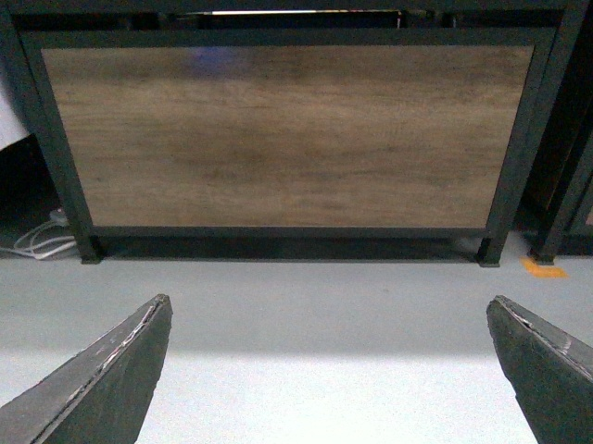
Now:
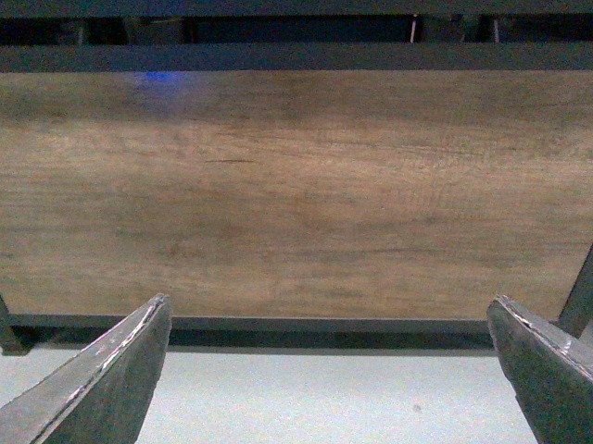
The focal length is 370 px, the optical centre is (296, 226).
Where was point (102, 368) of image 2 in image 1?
on the gripper
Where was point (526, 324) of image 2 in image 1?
on the gripper
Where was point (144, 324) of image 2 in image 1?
on the gripper
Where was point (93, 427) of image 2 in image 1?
on the gripper
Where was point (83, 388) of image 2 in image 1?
on the gripper
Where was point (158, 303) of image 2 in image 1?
on the gripper
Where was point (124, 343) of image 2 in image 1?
on the gripper
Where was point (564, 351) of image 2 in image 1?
on the gripper
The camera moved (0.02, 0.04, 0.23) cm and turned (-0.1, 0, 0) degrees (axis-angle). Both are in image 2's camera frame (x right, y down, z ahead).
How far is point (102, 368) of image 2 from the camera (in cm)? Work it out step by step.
In image 1: it moves with the camera, so can't triangulate
Estimated depth ~ 7.1 cm
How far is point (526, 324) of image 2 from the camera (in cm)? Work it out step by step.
In image 1: it moves with the camera, so can't triangulate
Estimated depth ~ 8.5 cm
